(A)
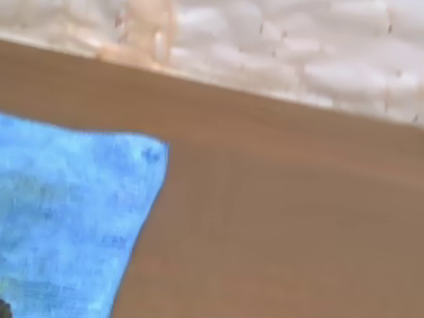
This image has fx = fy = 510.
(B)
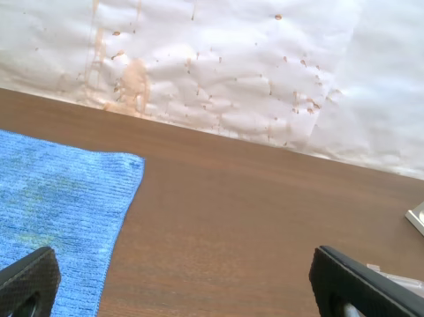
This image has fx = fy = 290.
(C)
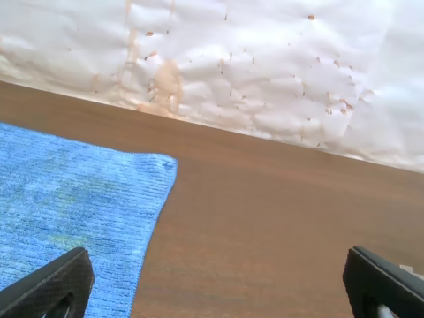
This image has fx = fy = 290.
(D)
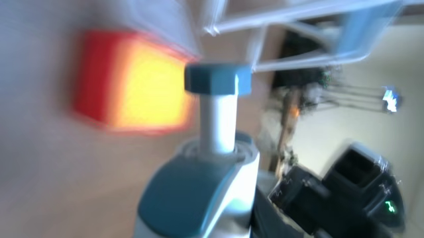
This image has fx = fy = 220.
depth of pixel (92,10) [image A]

Pixel (92,10) sits about 598mm away.

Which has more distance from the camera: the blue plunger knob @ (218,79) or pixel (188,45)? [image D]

Pixel (188,45) is more distant.

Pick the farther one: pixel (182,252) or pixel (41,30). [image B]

I'd go with pixel (41,30).

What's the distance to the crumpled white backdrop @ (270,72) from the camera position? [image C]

It's about 571mm away.

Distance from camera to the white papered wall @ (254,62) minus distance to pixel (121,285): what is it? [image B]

by 310mm

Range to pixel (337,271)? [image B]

I'd say 81mm.

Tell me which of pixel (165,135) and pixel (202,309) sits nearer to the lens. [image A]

Pixel (202,309) is the nearer one.

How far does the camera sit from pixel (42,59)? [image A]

About 592mm from the camera.

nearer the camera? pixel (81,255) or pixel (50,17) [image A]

Pixel (81,255), it seems.

